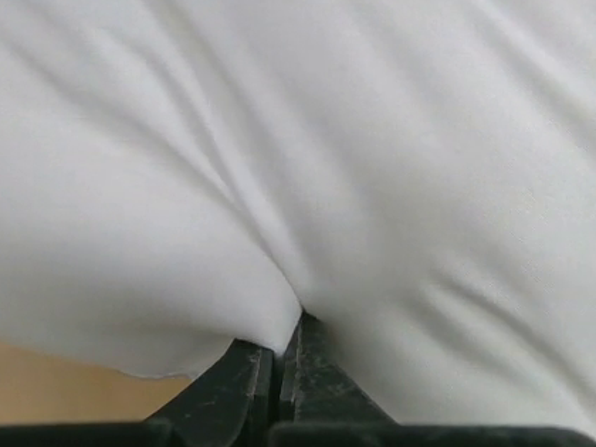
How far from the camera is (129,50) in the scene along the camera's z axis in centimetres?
12.3

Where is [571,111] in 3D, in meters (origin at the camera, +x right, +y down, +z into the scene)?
(0.068, -0.028, 0.138)

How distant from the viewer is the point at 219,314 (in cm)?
12.2

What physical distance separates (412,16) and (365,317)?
71 mm

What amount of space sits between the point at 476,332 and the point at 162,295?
76 millimetres

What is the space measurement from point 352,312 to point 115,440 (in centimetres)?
10.5

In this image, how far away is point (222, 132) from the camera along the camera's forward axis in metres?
0.13

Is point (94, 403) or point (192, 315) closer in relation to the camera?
point (192, 315)

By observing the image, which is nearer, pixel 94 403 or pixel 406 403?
pixel 406 403

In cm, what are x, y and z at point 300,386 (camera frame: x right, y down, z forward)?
(0.0, 2.7, 9.0)

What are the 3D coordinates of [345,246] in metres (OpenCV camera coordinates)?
(0.011, 0.005, 0.130)

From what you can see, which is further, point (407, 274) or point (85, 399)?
point (85, 399)

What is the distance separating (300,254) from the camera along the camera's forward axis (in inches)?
5.12

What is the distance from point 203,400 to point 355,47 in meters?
0.08

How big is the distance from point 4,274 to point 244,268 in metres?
0.05

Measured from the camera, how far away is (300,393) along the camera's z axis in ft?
0.29

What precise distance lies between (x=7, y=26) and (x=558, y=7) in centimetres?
12.8

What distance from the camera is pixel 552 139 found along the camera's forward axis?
0.446 ft

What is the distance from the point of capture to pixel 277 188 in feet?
0.42

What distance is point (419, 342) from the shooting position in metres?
0.14

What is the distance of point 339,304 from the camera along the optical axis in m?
0.13
